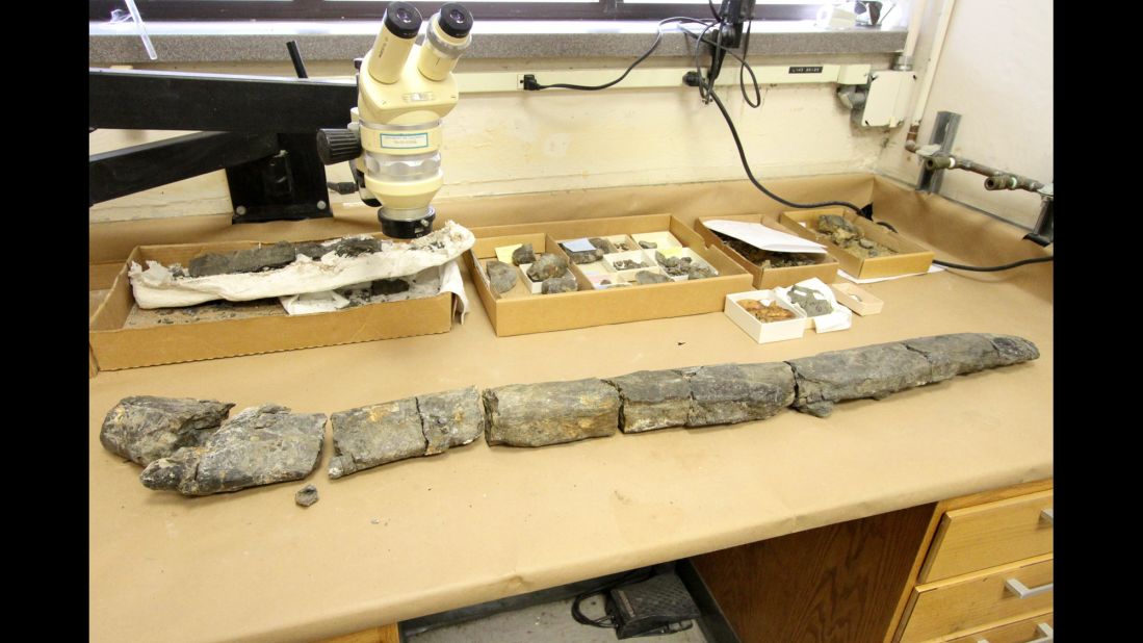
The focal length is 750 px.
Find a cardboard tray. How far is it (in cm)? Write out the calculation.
Pixel: (250, 328)
Endpoints: (88, 324), (451, 320)
Apparent size = √((451 − 88)² + (324 − 320)²) = 363 px
True size ≈ 42.3 cm
Distance from the camera = focal length × true size ÷ apparent size = 750 × 42.3 ÷ 363 = 87.4 cm
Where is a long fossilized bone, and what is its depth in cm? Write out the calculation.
Pixel: (519, 415)
Endpoints: (114, 449), (1034, 354)
Apparent size = √((1034 − 114)² + (449 − 354)²) = 925 px
True size ≈ 93.9 cm
Distance from the camera = focal length × true size ÷ apparent size = 750 × 93.9 ÷ 925 = 76.1 cm
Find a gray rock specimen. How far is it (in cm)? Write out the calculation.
Pixel: (244, 455)
Endpoints: (145, 484), (325, 432)
Apparent size = √((325 − 145)² + (484 − 432)²) = 187 px
True size ≈ 17.5 cm
Distance from the camera = focal length × true size ÷ apparent size = 750 × 17.5 ÷ 187 = 70.2 cm
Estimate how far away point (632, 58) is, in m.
1.121
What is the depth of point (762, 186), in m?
1.267
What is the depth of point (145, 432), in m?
0.712
